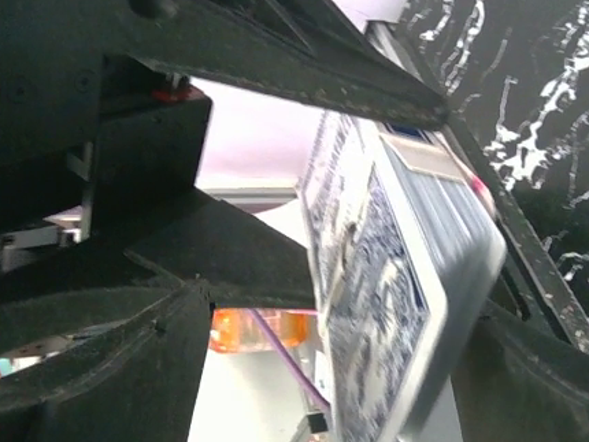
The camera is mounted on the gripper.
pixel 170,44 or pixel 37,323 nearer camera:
pixel 170,44
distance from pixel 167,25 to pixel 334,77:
0.040 metres
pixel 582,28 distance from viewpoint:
0.355 metres
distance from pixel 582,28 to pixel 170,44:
0.339 metres
